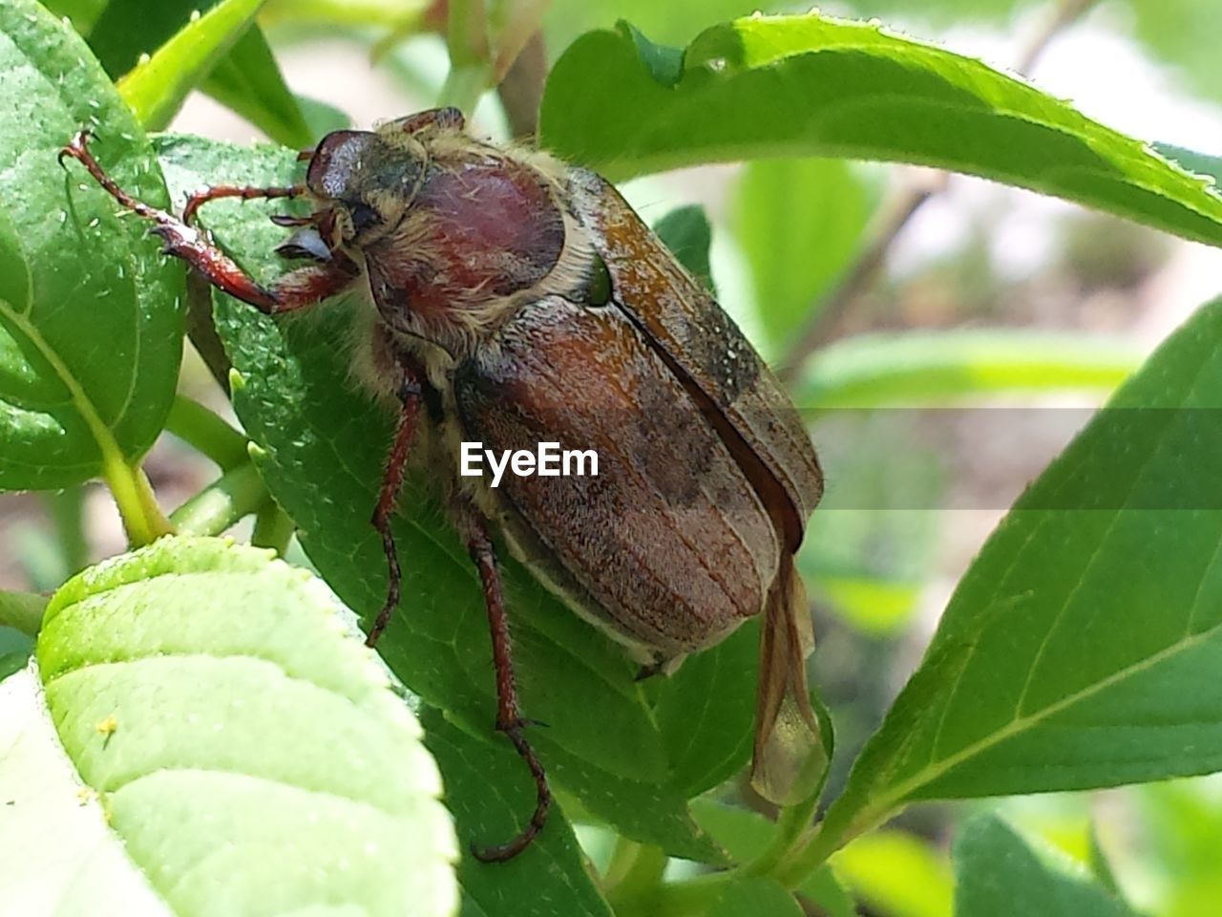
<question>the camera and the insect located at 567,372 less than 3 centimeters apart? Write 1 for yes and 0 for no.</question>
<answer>0</answer>
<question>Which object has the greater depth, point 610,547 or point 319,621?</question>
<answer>point 610,547</answer>
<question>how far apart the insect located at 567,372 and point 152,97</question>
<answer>1.9 centimeters</answer>
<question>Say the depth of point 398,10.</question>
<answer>7.8 centimeters</answer>
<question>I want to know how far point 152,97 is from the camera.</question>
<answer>6.0 centimeters</answer>
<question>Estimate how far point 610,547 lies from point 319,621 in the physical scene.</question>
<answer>2.3 centimeters</answer>
